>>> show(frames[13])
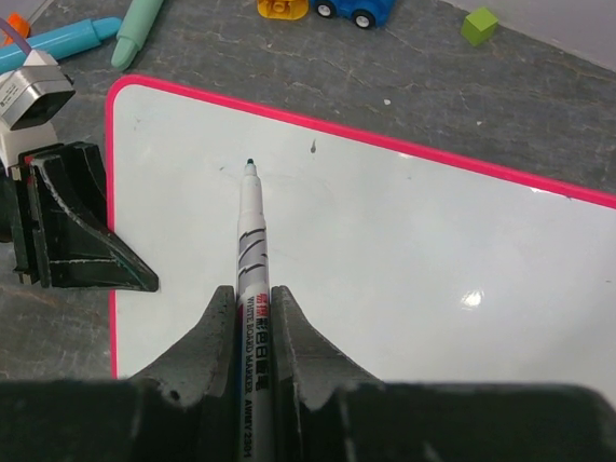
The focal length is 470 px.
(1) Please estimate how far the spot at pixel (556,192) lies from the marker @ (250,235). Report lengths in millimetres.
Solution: 167
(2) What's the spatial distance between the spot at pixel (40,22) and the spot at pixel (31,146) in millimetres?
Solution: 394
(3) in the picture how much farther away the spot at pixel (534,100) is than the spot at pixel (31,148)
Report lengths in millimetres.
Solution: 207
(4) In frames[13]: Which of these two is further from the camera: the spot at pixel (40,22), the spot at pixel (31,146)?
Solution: spot at pixel (40,22)
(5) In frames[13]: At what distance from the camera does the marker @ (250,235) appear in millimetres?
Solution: 150
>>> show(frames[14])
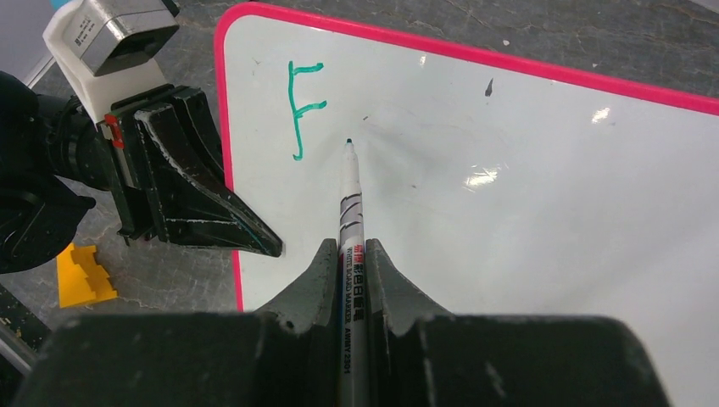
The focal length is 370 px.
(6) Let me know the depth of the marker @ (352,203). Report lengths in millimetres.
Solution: 142
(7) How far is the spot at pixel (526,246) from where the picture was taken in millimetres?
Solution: 205
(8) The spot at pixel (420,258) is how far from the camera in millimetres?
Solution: 231
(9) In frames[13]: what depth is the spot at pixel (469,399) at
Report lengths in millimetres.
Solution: 34
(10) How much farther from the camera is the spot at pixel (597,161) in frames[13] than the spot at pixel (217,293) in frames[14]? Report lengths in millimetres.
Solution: 109
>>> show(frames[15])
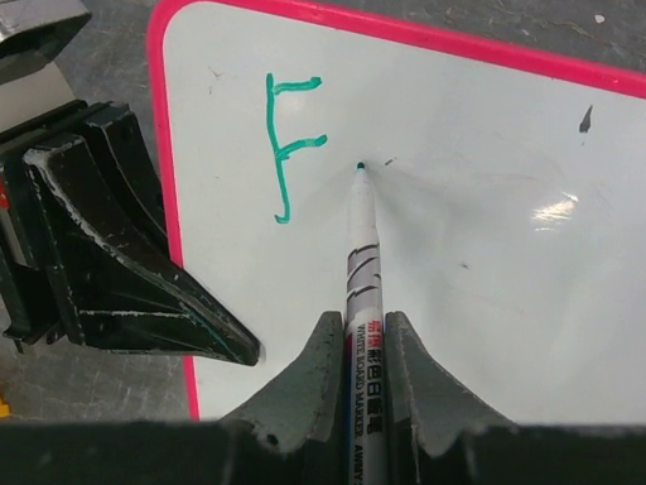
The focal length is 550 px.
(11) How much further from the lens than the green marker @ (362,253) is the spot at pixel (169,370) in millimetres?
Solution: 245
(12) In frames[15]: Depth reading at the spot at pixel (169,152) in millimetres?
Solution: 205
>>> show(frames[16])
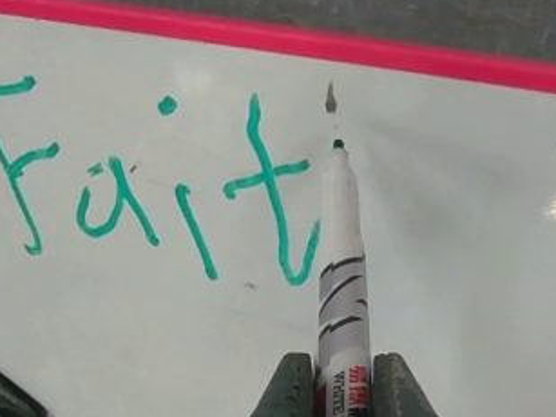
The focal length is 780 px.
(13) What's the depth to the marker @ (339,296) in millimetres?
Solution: 141
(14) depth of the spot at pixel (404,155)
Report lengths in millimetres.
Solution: 188
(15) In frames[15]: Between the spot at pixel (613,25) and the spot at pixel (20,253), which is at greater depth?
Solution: spot at pixel (613,25)
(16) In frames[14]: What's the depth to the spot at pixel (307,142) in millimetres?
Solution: 204
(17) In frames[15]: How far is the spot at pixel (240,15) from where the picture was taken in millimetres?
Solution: 168
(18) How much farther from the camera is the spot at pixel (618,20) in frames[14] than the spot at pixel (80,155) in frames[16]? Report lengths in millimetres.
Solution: 188
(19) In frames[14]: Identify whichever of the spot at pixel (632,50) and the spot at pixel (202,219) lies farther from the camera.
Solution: spot at pixel (632,50)
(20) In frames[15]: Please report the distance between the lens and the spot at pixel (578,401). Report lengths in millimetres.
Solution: 208
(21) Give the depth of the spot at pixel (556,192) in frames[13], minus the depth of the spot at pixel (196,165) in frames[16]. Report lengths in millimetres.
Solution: 32
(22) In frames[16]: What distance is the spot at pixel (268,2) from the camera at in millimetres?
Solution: 468
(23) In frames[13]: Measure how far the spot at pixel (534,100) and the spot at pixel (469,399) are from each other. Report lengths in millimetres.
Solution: 554
